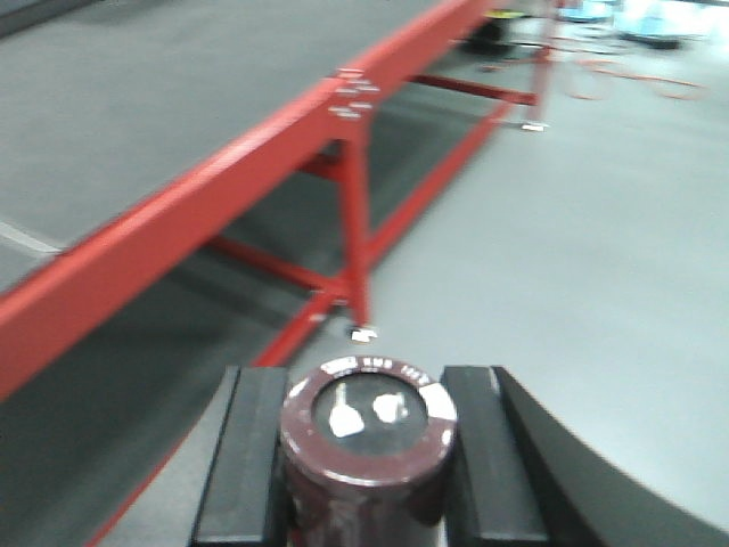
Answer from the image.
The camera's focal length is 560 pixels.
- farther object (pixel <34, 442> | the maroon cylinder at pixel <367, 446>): Pixel <34, 442>
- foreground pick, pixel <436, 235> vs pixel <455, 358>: Pixel <455, 358>
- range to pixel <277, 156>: 3 ft
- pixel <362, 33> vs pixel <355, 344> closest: Pixel <362, 33>
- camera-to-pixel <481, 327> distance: 5 ft
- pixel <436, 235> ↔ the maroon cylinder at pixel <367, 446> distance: 6 ft
